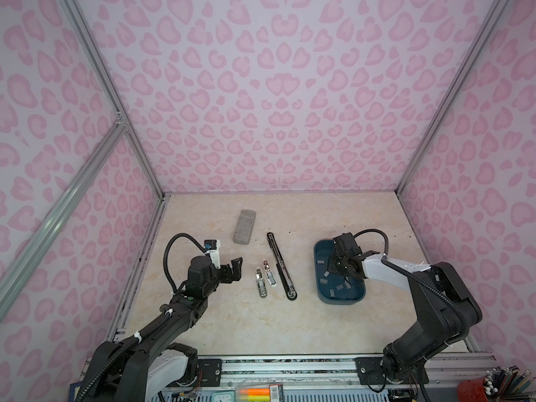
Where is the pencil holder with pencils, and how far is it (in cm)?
(505, 383), 62.4 cm
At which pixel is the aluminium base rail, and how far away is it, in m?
(444, 369), 0.760 m
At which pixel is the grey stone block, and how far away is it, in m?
(243, 231), 1.050 m
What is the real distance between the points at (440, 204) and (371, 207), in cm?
27.0
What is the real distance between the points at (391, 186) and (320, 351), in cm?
87.0
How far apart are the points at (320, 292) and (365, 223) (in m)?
0.44
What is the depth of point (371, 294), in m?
0.90
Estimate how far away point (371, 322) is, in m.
0.84
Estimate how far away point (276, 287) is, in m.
0.92
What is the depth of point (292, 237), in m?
1.06
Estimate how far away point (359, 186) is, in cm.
125.5
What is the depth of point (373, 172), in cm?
118.2
